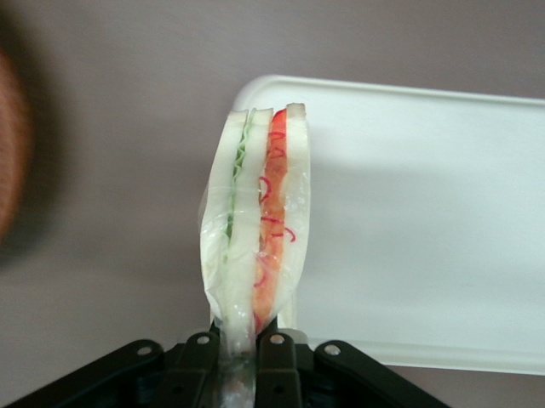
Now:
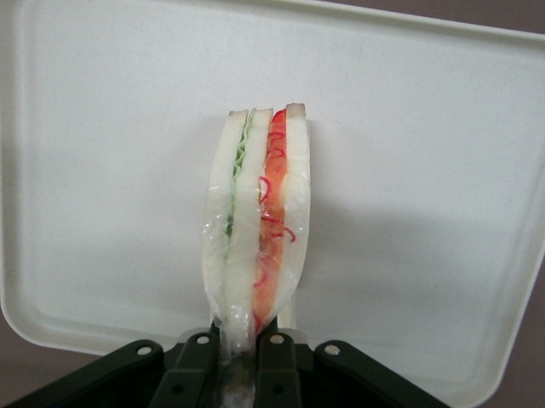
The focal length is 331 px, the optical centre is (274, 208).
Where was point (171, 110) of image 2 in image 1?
[364, 176]
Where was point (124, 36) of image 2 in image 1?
[331, 123]
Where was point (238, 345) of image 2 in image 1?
moved
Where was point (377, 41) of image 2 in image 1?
[529, 116]
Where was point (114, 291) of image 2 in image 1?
[309, 311]
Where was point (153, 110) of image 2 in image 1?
[350, 177]
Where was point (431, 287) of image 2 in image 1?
out of view
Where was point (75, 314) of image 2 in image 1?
hidden
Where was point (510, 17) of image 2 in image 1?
out of view
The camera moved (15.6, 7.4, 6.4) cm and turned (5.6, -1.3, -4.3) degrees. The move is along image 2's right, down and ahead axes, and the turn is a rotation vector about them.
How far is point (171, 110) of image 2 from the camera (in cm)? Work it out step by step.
In image 1: (364, 176)
Lens distortion: small
With the camera's turn undone = (364, 176) rotated by (-5.6, 1.3, 4.3) degrees = (373, 215)
Parallax in x = 373 - 171 = 202 px
Pixels from centre = 373 - 274 = 99 px
Depth = (focal length * move right - pixels from centre * move ahead) / parallax = (331 * 15.6 - 99 * 6.4) / 202 = (5163.6 - 633.6) / 202 = 4530 / 202 = 22.4 cm
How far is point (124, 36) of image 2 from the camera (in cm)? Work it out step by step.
In image 1: (331, 123)
Lens distortion: small
With the camera's turn undone = (331, 123) rotated by (-5.6, 1.3, 4.3) degrees = (343, 161)
Parallax in x = 343 - 124 = 219 px
Pixels from centre = 343 - 274 = 69 px
Depth = (focal length * move right - pixels from centre * move ahead) / parallax = (331 * 15.6 - 69 * 6.4) / 219 = (5163.6 - 441.6) / 219 = 4722 / 219 = 21.6 cm
